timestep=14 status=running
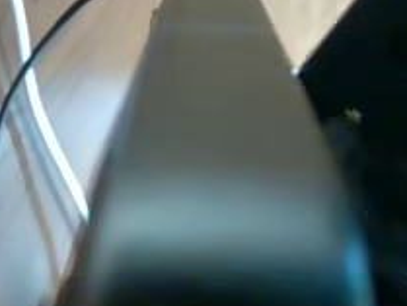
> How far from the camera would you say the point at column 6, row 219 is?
40.9 centimetres.
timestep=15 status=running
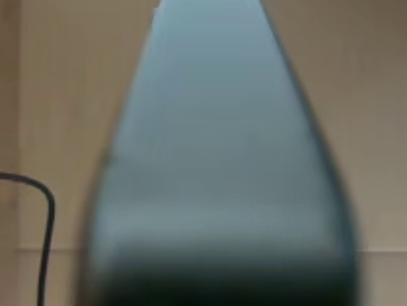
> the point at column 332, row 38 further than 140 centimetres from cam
No.
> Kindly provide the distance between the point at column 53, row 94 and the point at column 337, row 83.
38.2 centimetres.
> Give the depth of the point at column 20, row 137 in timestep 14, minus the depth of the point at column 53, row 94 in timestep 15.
-42.1 centimetres.
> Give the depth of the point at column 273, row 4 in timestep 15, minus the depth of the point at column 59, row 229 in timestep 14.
34.7 centimetres.
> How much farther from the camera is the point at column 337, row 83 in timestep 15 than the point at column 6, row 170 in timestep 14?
43.0 centimetres.
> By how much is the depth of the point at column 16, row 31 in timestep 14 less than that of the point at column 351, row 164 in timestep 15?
43.2 centimetres.
